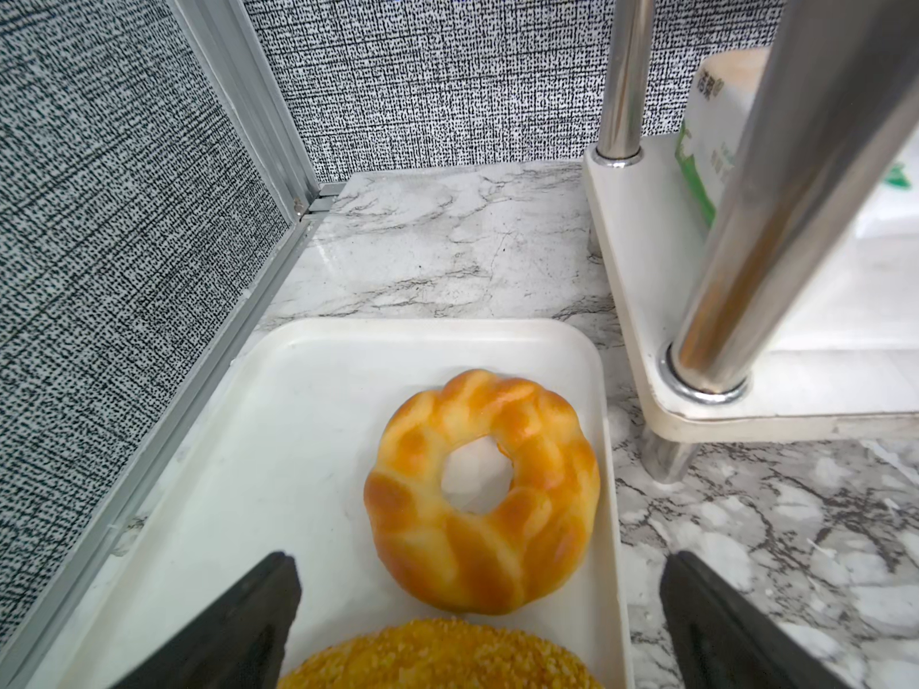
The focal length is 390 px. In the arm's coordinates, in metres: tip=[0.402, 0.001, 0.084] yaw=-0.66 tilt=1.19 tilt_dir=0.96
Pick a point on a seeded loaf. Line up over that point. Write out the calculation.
Seeded loaf: at (439, 655)
Where the gripper would land: (488, 612)
Error right in the picture ≈ -0.015 m
Error up in the picture ≈ -0.013 m
Picture right, in the arm's axes = (cos(yaw), sin(yaw)) = (cos(-0.66), sin(-0.66)) = (0.790, -0.613)
Picture up, in the arm's axes = (-sin(yaw), cos(yaw)) = (0.613, 0.790)
Move = error right × picture right + error up × picture up = -0.015 × (0.790, -0.613) + (-0.013) × (0.613, 0.790) = (-0.020, -0.001) m
New position = tip + move = (0.402, 0.001) + (-0.020, -0.001) = (0.382, 0.000) m
Distance to move = √((-0.020)² + (-0.001)²) = 0.02002 m
Lined up before moving (within 0.02 m)? 0.02002 ≥ 0.02, so no
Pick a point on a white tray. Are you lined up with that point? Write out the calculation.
White tray: at (289, 417)
Where the gripper would land: (488, 612)
Error right in the picture ≈ -0.116 m
Error up in the picture ≈ 0.096 m
Picture right, in the arm's axes = (cos(yaw), sin(yaw)) = (cos(-0.66), sin(-0.66)) = (0.790, -0.613)
Picture up, in the arm's axes = (-sin(yaw), cos(yaw)) = (0.613, 0.790)
Move = error right × picture right + error up × picture up = -0.116 × (0.790, -0.613) + 0.096 × (0.613, 0.790) = (-0.033, 0.147) m
New position = tip + move = (0.402, 0.001) + (-0.033, 0.147) = (0.369, 0.148) m
Distance to move = √((-0.033)² + 0.147²) = 0.151 m
Lined up (within 0.02 m)? 0.151 ≥ 0.02, so no
